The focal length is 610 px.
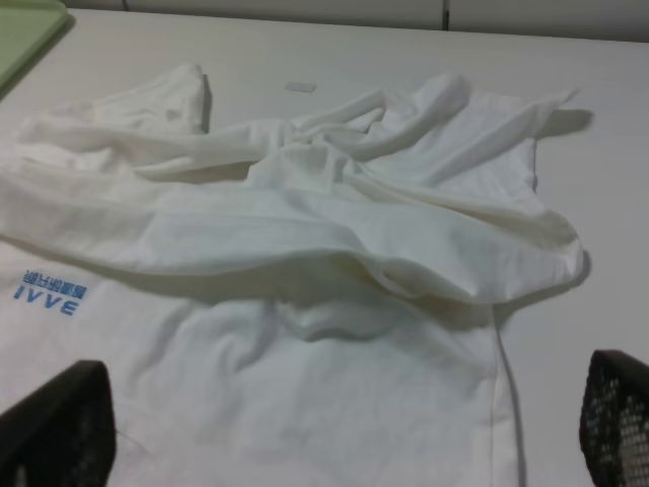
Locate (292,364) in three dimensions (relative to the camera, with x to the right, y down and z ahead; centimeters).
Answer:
(-2.0, 7.8, 40.8)

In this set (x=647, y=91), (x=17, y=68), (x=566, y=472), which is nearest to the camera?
(x=566, y=472)

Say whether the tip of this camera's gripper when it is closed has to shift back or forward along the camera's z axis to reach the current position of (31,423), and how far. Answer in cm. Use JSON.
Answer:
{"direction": "back", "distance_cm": 2.7}

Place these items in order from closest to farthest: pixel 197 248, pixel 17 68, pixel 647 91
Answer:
pixel 197 248
pixel 647 91
pixel 17 68

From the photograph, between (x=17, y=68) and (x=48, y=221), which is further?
(x=17, y=68)

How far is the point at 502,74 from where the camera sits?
0.591m

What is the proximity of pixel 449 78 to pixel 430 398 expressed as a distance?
1.083ft

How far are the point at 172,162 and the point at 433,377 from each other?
1.006ft

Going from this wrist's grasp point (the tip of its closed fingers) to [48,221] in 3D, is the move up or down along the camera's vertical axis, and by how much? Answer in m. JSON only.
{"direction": "up", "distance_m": 0.051}

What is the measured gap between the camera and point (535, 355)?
39.2cm

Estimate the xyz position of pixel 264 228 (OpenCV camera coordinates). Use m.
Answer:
(-0.040, -0.013, 0.420)

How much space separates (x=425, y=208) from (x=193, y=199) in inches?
7.71

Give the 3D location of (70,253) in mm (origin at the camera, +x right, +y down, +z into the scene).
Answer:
(-198, 4, 483)

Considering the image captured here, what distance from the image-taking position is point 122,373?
1.390 feet

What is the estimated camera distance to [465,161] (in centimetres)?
51.7

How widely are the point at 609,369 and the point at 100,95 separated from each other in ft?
2.089

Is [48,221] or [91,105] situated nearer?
[48,221]

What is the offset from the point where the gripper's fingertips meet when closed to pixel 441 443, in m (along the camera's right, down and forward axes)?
(0.066, 0.085, 0.243)

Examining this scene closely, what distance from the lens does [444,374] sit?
0.390 m

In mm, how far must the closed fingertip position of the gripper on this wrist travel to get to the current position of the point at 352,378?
282

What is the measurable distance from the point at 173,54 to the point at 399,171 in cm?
32.4

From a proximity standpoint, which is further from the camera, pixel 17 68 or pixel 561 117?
pixel 17 68

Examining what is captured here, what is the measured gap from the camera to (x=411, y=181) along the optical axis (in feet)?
1.675

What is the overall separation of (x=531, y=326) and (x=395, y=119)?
9.66 inches

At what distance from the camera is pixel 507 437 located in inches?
14.17

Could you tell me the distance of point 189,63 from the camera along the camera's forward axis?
667mm

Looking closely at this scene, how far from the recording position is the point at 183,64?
0.668 meters
